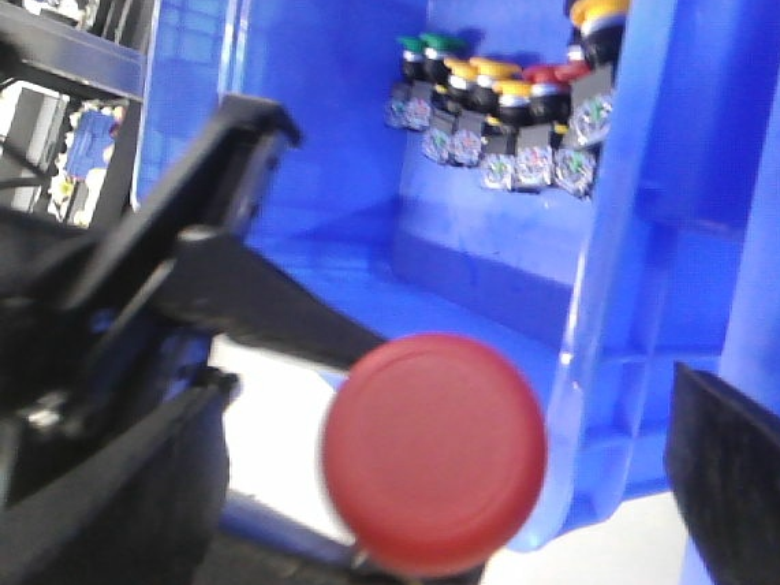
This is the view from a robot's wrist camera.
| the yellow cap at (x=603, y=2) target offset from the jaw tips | Right 8.2cm; up 6.6cm; forward 27.1cm |
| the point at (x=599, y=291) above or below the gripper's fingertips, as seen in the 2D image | Above |
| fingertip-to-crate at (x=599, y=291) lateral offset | Right 4.4cm |
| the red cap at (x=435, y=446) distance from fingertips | 1.3cm |
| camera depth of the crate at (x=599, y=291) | 19.4cm |
